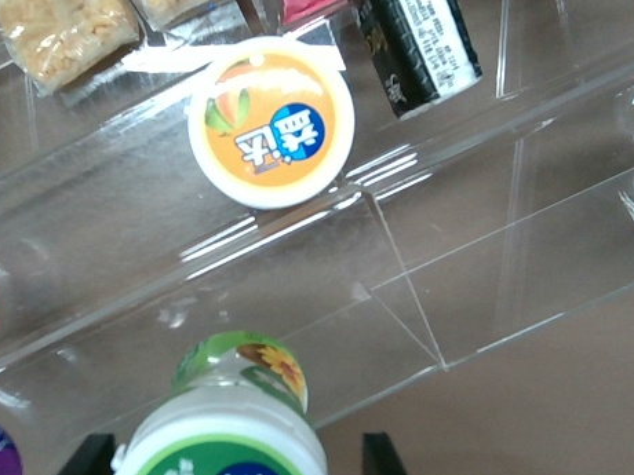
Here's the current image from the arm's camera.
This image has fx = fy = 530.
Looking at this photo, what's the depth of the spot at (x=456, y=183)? About 35.4 cm.
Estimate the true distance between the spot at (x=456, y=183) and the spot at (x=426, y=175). About 2.1 cm.
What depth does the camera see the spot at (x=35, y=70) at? About 28.3 cm.
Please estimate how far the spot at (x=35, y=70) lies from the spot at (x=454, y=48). About 22.1 cm.
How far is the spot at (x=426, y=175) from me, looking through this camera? About 35.2 cm.
